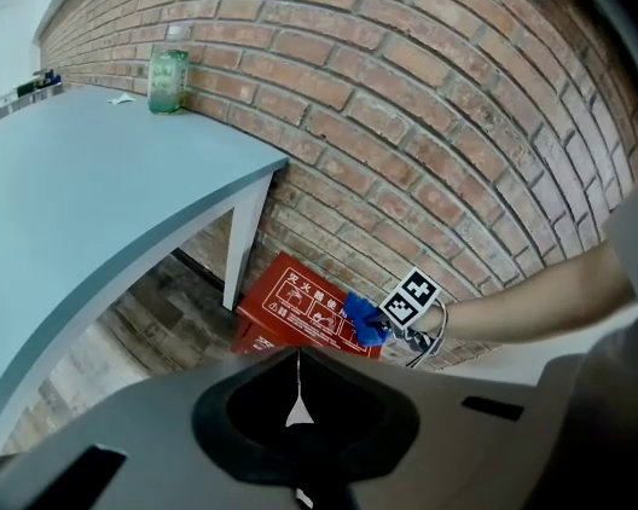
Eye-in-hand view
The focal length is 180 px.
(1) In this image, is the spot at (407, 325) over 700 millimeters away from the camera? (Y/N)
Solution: N
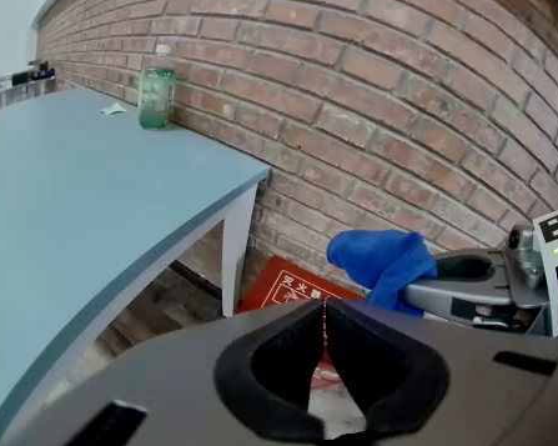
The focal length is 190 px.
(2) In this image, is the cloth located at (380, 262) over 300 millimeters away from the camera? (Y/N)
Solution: N
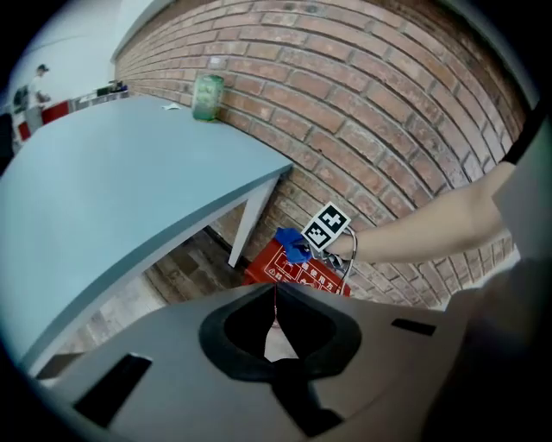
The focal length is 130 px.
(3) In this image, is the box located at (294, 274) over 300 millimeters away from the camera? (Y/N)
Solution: Y
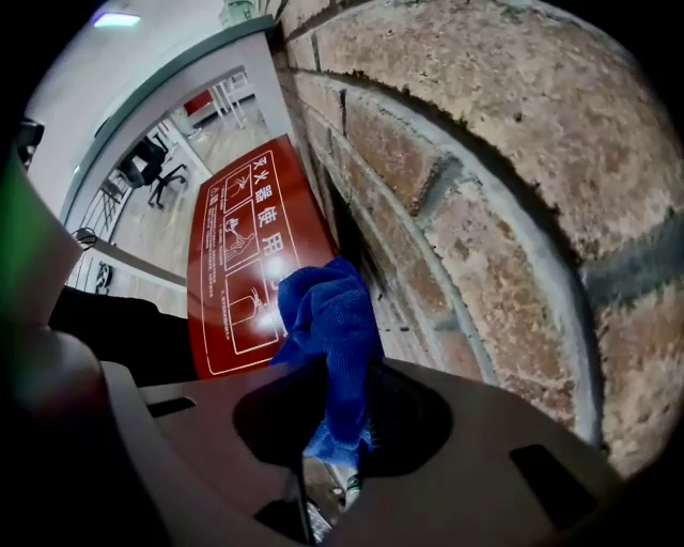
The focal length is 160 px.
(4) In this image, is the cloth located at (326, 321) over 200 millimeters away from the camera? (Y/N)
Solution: N
